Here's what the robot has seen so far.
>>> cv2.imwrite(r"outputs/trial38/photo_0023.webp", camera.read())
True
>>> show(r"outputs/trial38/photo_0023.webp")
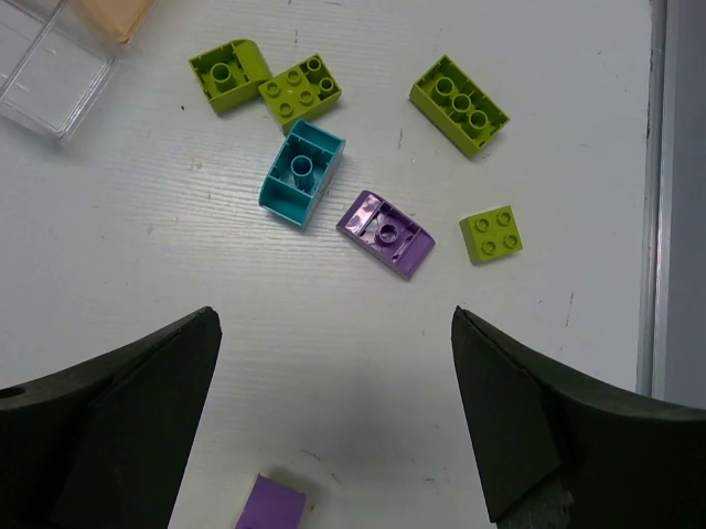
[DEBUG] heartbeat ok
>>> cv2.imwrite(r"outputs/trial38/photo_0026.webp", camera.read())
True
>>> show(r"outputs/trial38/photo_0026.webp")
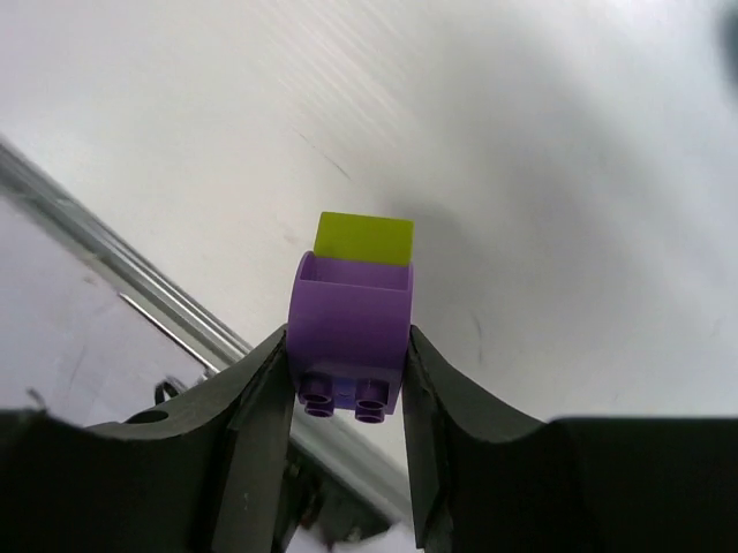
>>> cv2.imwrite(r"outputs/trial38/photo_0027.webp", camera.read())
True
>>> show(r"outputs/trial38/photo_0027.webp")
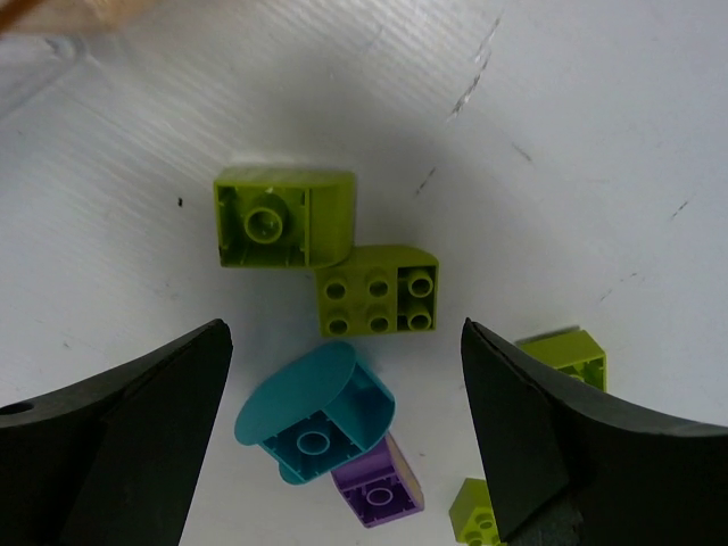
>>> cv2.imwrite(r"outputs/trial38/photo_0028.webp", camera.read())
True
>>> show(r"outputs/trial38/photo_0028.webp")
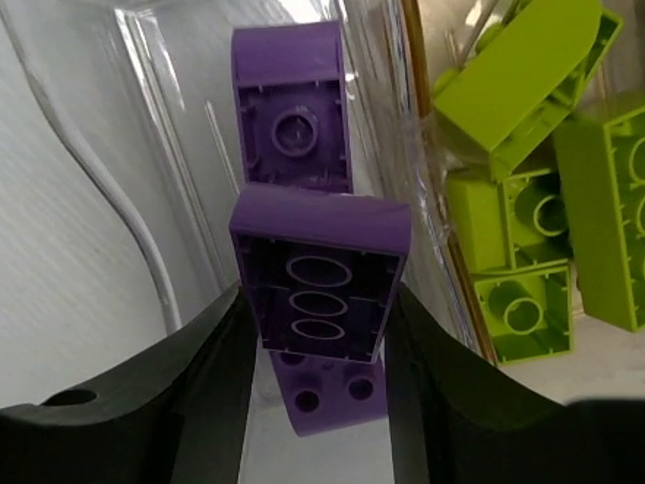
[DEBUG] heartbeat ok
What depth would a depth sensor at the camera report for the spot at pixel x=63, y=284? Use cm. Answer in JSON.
{"value_cm": 20.4}
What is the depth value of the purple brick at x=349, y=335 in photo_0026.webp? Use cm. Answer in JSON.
{"value_cm": 11.9}
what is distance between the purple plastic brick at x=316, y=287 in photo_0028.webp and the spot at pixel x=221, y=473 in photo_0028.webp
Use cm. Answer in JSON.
{"value_cm": 3.9}
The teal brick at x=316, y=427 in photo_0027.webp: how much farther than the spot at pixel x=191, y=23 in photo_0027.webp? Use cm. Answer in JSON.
{"value_cm": 3.2}
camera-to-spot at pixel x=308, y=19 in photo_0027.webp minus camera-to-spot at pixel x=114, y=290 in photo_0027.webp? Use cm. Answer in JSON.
{"value_cm": -4.2}
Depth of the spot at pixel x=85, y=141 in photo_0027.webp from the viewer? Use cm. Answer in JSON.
{"value_cm": 15.9}
